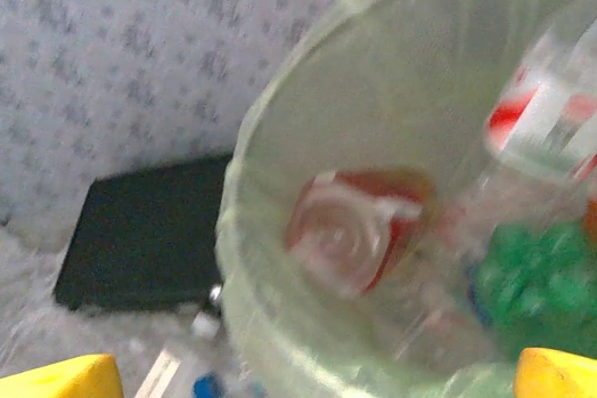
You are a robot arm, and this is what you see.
### If a curtain were drawn across the photo starting from the right edge, would the green bottle at (546, 284) be hidden before the centre is?
yes

### Between the orange-brown bottle at (352, 227) and the red-and-white label at (569, 102), which has the larger pixel column number, counting from the image's left edge: the orange-brown bottle at (352, 227) or the red-and-white label at (569, 102)?
the red-and-white label

### Which object has less sideways clearance from the picture's left border, the orange-brown bottle at (352, 227) or the green bottle at (546, 284)?
the orange-brown bottle

